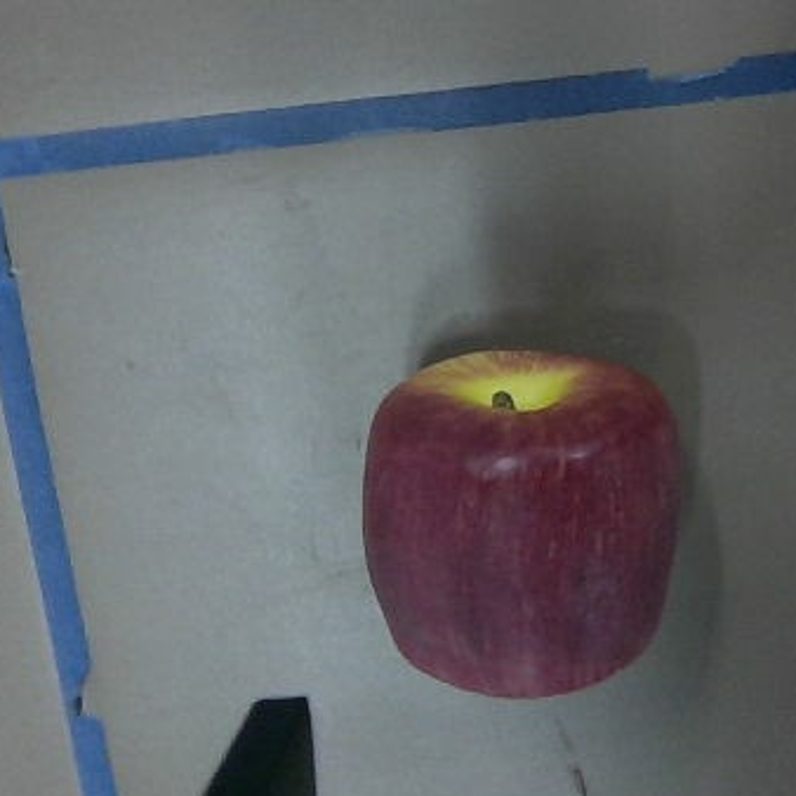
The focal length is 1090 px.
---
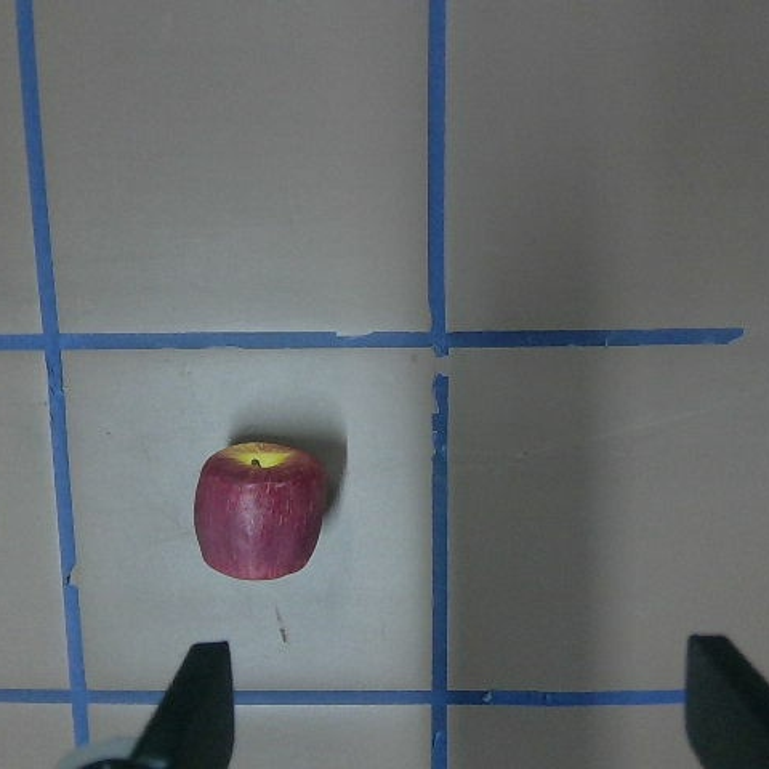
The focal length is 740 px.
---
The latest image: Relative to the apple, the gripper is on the right.
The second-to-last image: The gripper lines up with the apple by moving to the left.
